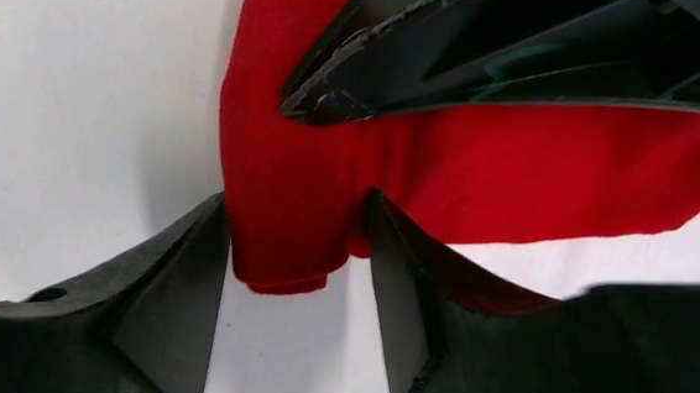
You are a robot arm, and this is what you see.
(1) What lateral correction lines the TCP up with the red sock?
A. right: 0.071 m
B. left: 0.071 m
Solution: A.
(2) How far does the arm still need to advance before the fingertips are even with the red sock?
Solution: 0.010 m
